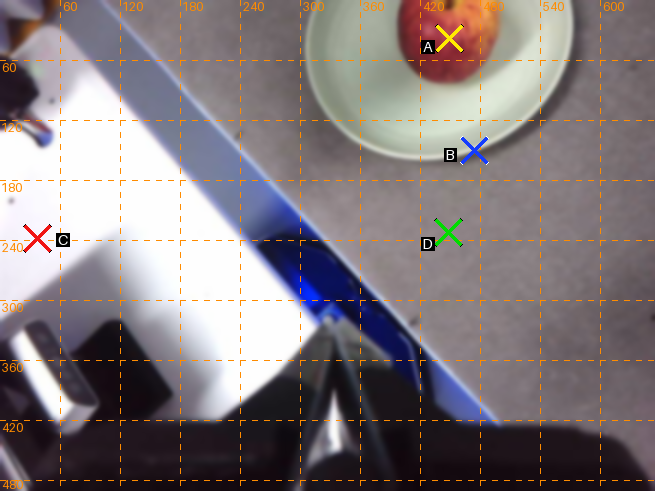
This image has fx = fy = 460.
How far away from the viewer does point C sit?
Approximately 440 mm.
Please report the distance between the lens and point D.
Approximately 358 mm.
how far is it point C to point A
Approximately 404 mm.
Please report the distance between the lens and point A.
Approximately 307 mm.
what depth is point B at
Approximately 337 mm.
